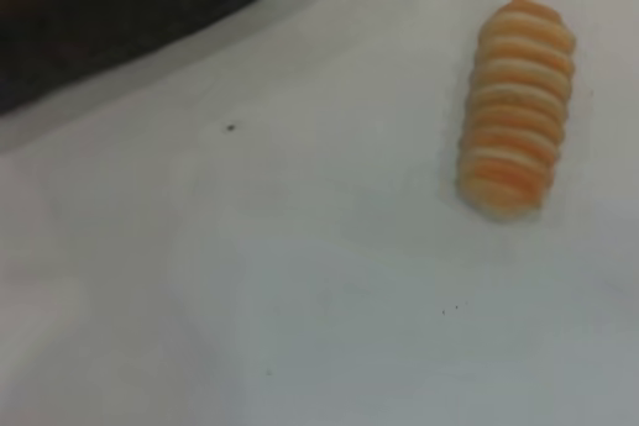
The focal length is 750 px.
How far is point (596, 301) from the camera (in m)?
0.459
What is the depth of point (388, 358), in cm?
45.3
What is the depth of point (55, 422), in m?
0.449
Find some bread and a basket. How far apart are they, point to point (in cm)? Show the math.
Bread: pixel (516, 109), depth: about 45.6 cm
Basket: pixel (87, 36), depth: about 47.5 cm
Gap across the image: about 27.0 cm
Depth gap = 47.5 - 45.6 = 1.9 cm
Distance = sqrt(gap across the image^2 + depth gap^2) = sqrt(27.0^2 + 1.9^2) = 27.1 cm
